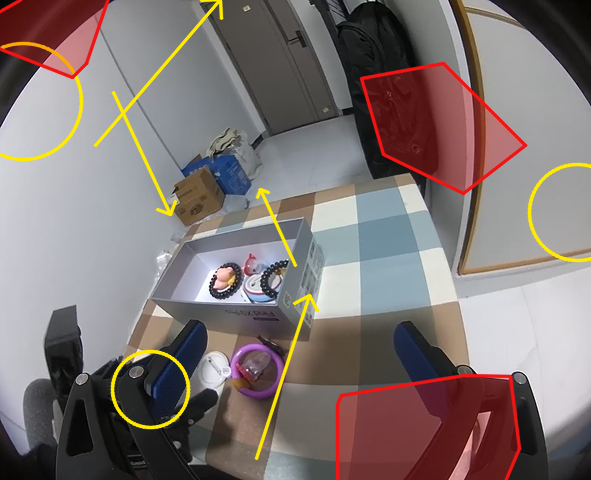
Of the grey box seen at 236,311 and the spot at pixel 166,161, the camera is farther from the spot at pixel 166,161.
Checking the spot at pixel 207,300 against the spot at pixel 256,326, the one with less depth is the spot at pixel 256,326.
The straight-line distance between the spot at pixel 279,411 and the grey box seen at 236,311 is 9.2 centimetres.
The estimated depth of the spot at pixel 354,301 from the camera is 20.4 centimetres.
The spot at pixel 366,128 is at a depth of 41.3 centimetres.
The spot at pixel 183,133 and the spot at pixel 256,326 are 162.8 centimetres apart.
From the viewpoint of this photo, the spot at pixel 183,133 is 127.2 centimetres away.
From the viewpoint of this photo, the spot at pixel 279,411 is 15.5 centimetres away.
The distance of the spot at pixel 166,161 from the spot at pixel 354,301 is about 142.9 centimetres.
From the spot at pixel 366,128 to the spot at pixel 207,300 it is 44.1 centimetres.
